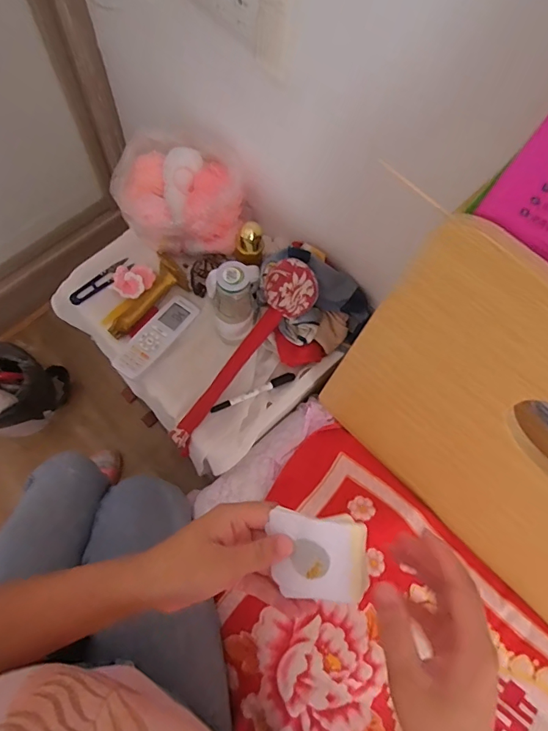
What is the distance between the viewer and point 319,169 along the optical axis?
64.2cm

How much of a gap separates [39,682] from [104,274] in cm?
62.5

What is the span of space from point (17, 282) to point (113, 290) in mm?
513

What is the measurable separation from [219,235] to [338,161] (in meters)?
0.22

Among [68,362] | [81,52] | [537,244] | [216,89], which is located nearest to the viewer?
[537,244]

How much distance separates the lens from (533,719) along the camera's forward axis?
0.56 m

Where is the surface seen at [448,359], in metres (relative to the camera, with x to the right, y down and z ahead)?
(0.166, -0.005, 0.432)

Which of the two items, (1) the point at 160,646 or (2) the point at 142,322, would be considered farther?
(2) the point at 142,322

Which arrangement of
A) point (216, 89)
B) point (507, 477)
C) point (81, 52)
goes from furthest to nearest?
point (81, 52), point (216, 89), point (507, 477)

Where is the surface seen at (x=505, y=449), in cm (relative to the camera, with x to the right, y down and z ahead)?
(22.9, 8.3, 45.0)

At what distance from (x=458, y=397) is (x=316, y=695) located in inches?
16.04

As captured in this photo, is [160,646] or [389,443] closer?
[160,646]

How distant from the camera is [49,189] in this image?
43.97 inches

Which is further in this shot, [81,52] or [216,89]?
[81,52]

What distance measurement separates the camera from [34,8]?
726mm

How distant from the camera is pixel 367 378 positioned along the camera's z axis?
0.56m

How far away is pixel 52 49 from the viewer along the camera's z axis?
0.80 meters

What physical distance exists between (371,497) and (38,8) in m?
0.94

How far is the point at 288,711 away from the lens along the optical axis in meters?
0.55

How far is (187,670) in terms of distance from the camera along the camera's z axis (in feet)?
1.70

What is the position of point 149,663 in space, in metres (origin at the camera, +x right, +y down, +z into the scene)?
(-0.144, 0.344, 0.505)

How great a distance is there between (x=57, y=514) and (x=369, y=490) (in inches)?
16.55

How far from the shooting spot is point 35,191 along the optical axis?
1078mm
